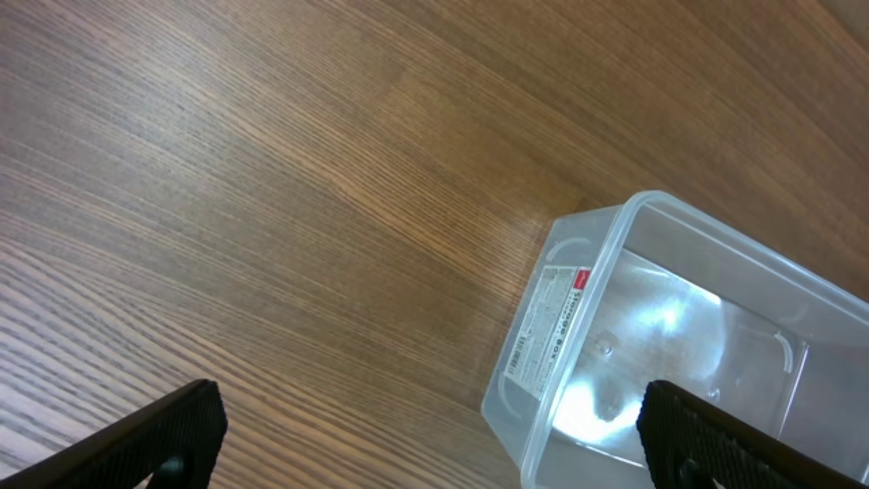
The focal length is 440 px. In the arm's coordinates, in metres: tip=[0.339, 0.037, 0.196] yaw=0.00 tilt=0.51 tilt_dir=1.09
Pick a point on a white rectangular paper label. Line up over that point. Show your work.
White rectangular paper label: pixel (553, 304)
Spot straight below the gripper: (354, 292)
Offset right in the picture ≈ 0.117 m
Offset up in the picture ≈ -0.004 m
Picture right, in the arm's axes = (cos(yaw), sin(yaw)) = (cos(0.00), sin(0.00)) = (1.000, 0.000)
Picture up, in the arm's axes = (-sin(yaw), cos(yaw)) = (0.000, 1.000)
Move = offset right × picture right + offset up × picture up = 0.117 × (1.000, 0.000) + (-0.004) × (0.000, 1.000) = (0.117, -0.004) m
Goal = tip + move = (0.339, 0.037) + (0.117, -0.004) = (0.456, 0.033) m
Length of the move = √(0.117² + (-0.004)²) = 0.117 m
Already lined up (within 0.02 m)? 0.117 ≥ 0.02, so no
